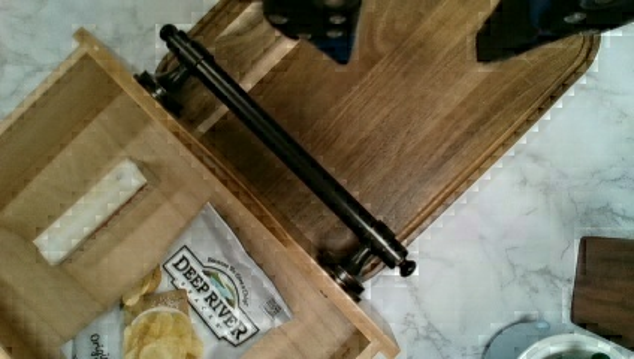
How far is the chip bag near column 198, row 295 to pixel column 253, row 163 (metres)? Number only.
0.135
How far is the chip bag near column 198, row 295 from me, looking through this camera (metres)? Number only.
0.407
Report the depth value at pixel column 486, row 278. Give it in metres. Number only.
0.453
